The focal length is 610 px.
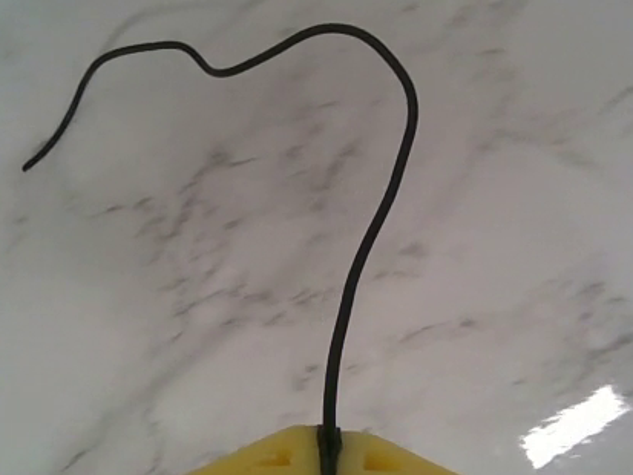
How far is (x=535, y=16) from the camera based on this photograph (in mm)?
147

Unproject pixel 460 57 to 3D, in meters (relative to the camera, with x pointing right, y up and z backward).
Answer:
(0.036, 0.045, -0.149)

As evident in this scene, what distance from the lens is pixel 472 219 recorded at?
0.152 meters

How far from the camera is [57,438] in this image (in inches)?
6.58

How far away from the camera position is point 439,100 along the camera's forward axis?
0.151m

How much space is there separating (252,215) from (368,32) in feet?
0.180

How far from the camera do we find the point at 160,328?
16.2 cm

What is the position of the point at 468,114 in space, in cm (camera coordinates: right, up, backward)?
(3.8, 3.1, -15.0)

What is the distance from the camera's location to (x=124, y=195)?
16.0cm

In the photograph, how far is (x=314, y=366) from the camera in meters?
0.159

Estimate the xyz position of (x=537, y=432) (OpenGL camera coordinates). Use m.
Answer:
(0.057, -0.050, -0.155)

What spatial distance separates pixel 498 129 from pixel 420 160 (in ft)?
0.068

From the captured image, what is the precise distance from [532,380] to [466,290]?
2.9cm

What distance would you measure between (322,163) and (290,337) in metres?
0.046

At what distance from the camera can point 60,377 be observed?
166mm

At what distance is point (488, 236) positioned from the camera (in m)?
0.152

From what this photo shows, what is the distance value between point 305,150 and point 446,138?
3.6cm

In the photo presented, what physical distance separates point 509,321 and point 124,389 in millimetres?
104
